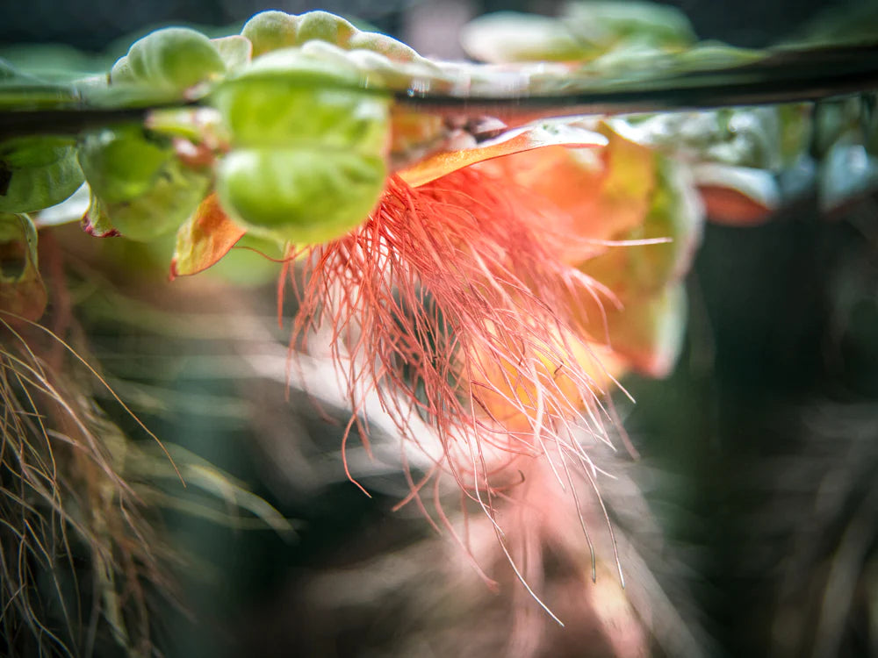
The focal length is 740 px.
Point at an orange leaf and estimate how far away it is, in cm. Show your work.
Pixel: (500, 149)
Opposite edges: (399, 174), (600, 135)
Apparent size = sqrt((600 - 399)^2 + (174 - 135)^2) = 205 px
True size: about 1.8 cm
Depth = focal length * true size / apparent size = 740 * 1.8 / 205 = 6.5 cm
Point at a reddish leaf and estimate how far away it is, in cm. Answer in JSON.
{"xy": [204, 239], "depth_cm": 6.9}
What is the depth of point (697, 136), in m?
0.100
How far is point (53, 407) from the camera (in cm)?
10.3
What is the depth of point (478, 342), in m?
0.097
